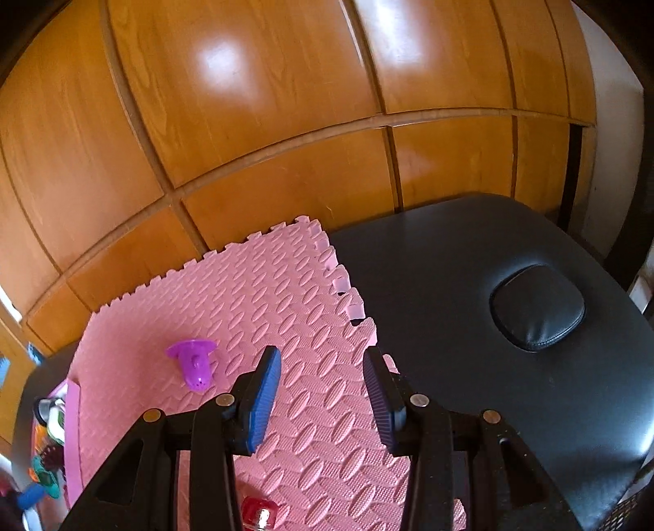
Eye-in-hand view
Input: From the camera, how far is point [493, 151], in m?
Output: Its depth is about 0.419 m.
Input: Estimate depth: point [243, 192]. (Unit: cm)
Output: It's roughly 39.0 cm from the lens.
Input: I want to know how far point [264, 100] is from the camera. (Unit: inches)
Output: Close to 11.9 in.
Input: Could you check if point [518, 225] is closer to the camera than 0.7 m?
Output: yes
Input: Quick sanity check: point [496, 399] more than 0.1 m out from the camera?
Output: yes
